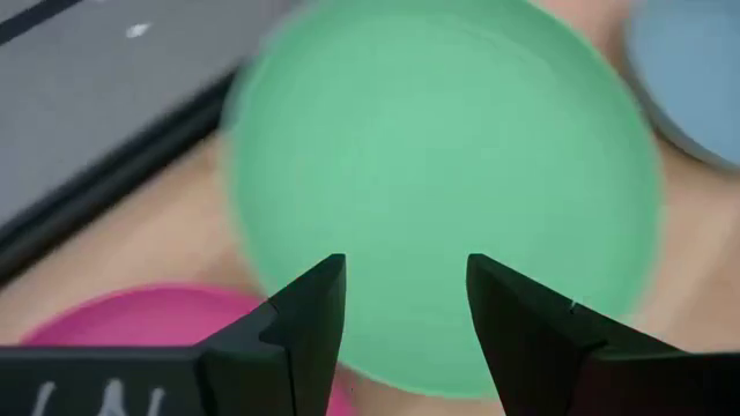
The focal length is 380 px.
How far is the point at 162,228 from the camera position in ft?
0.727

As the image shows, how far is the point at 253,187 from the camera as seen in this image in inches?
7.80

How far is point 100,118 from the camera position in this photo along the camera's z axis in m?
0.230

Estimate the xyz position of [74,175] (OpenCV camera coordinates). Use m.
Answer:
(-0.168, -0.021, 0.208)

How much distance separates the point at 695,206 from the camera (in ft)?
0.899

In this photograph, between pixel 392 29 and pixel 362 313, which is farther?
pixel 392 29

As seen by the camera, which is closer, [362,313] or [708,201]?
[362,313]

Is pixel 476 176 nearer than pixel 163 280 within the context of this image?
No

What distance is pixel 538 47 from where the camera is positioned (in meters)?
0.252

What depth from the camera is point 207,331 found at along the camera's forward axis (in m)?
0.200

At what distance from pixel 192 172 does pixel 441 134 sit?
16.2 centimetres

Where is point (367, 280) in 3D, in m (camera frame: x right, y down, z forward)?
(-0.003, 0.039, 0.215)

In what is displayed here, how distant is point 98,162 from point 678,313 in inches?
14.80

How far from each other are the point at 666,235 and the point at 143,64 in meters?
0.380

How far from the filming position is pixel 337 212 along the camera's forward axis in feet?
0.739

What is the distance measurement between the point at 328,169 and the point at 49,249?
6.46 inches

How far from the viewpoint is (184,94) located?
9.56 inches

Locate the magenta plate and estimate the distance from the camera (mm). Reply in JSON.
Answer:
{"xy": [138, 318], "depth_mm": 195}
